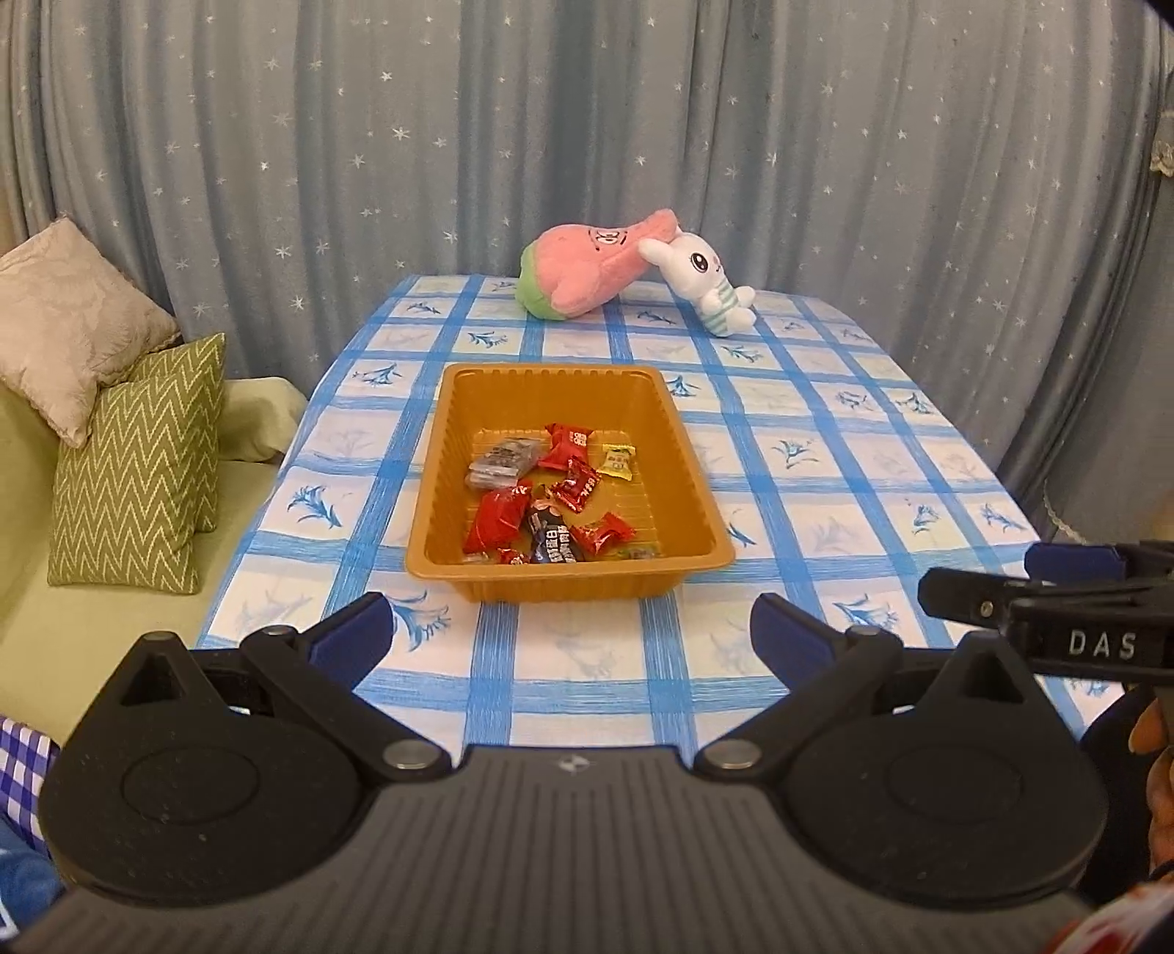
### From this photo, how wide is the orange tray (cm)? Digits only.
21.6

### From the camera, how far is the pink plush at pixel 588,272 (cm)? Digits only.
71.0

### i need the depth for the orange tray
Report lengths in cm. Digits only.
49.9

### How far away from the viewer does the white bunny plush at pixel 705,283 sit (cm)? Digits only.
71.1

